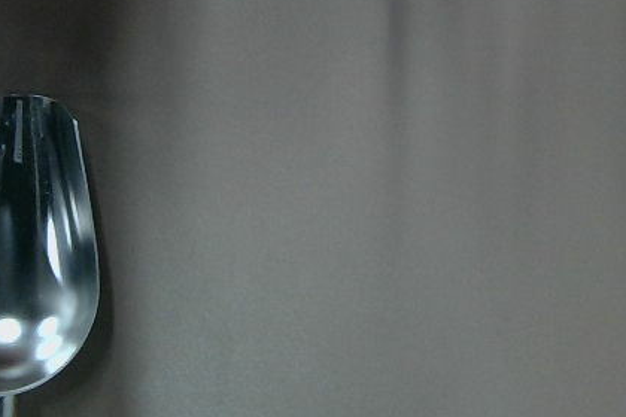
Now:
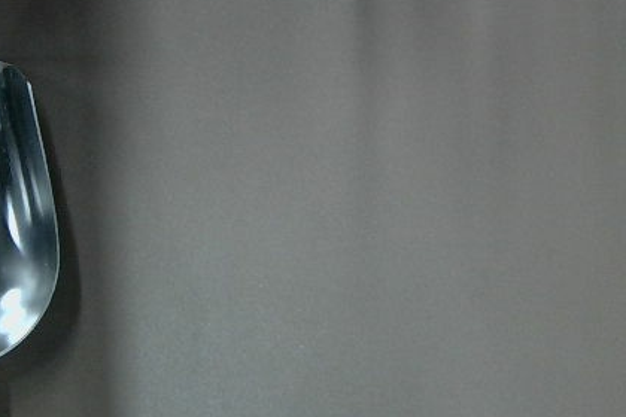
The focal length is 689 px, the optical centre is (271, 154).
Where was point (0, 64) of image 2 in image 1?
[46, 99]
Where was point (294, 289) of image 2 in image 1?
[319, 324]
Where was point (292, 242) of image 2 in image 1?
[320, 277]
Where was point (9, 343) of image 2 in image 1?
[48, 372]
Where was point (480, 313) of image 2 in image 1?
[499, 352]
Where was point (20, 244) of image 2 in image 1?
[58, 273]
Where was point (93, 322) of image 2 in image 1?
[124, 349]
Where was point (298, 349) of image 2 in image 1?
[322, 382]
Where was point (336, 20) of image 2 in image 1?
[368, 65]
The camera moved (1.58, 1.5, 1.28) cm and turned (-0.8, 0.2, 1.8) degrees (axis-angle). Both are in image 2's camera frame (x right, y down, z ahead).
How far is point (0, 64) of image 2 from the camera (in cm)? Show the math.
Match in image 1: (46, 99)
Lens distortion: small
Without the rotation = (46, 99) rotated by (0.8, -0.2, -1.8) degrees = (41, 96)
Disparity in x = 41 − 0 = 41 px
Pixels from centre = 41 − 271 = -230 px
Depth = (focal length × move right − pixels from centre × move ahead) / disparity = (689 × 1.58 − (-230) × 1.28) / 41 = (1088.62 − (-294.4)) / 41 = 1383.02 / 41 = 33.7 cm
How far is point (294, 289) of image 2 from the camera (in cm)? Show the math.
Match in image 1: (319, 324)
Lens distortion: small
Without the rotation = (319, 324) rotated by (0.8, -0.2, -1.8) degrees = (322, 312)
Disparity in x = 322 − 294 = 28 px
Pixels from centre = 322 − 271 = 51 px
Depth = (focal length × move right − pixels from centre × move ahead) / disparity = (689 × 1.58 − 51 × 1.28) / 28 = (1088.62 − 65.28) / 28 = 1023.34 / 28 = 36.5 cm
